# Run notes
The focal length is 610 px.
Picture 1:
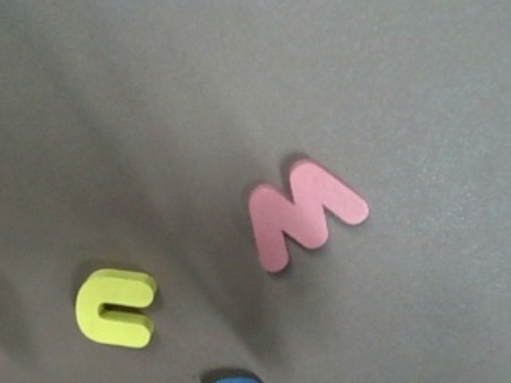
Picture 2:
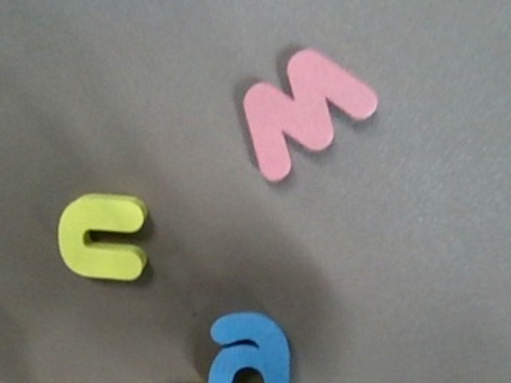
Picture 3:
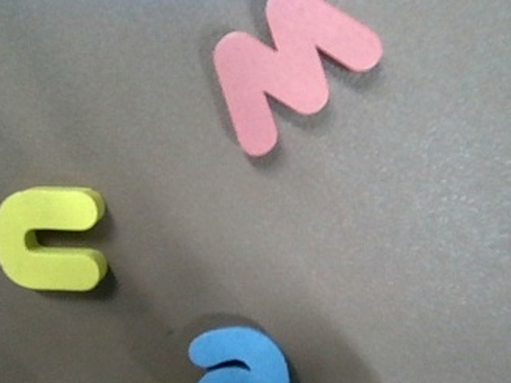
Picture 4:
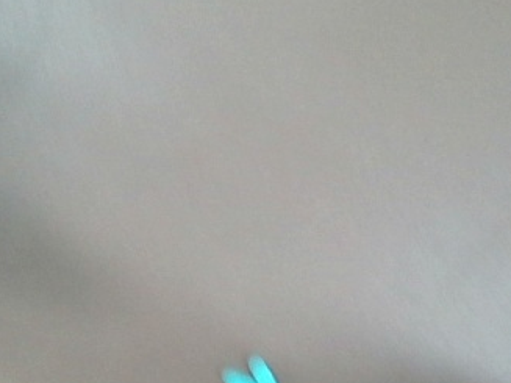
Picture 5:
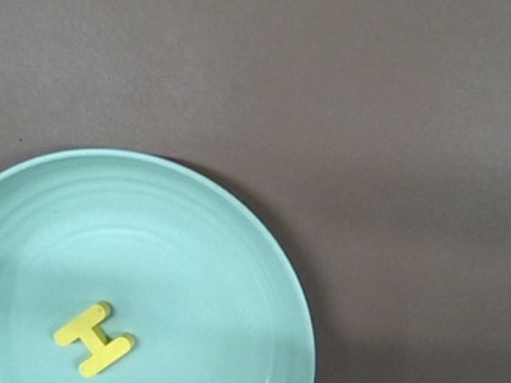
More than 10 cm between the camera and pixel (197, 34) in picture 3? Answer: Yes
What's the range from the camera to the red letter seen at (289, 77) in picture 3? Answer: 13.1 cm
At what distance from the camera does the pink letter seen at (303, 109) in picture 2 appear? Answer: 16.3 cm
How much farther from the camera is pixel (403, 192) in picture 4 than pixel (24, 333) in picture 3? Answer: 19.1 cm
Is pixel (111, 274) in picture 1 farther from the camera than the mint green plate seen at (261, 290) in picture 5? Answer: No
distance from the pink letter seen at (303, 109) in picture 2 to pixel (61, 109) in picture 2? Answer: 6.7 cm
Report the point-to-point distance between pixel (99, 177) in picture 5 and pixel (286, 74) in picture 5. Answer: 10.1 cm
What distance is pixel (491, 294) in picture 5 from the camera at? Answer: 30.0 cm
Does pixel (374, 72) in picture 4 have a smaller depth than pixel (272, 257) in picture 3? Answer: No
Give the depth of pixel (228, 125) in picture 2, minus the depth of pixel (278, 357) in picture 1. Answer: -2.6 cm
